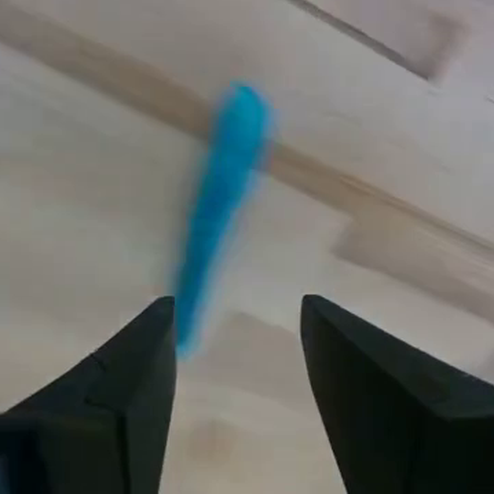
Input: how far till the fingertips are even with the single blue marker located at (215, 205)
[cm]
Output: 3.9 cm
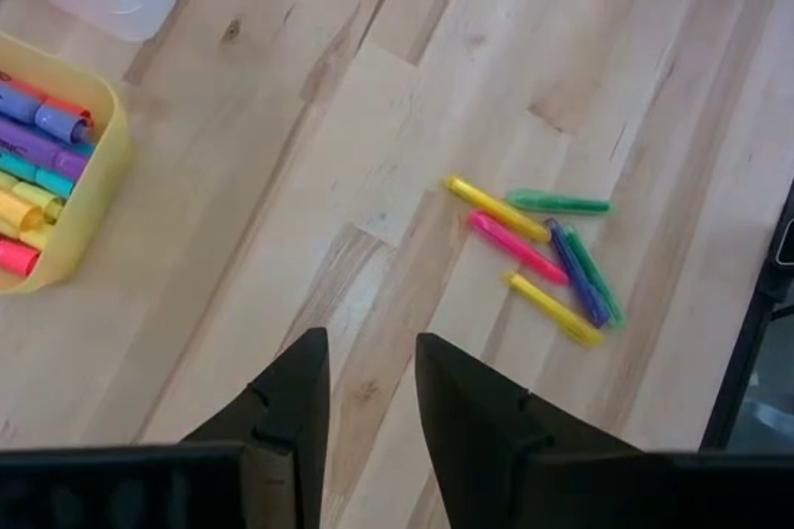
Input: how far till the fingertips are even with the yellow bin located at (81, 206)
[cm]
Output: 16.2 cm
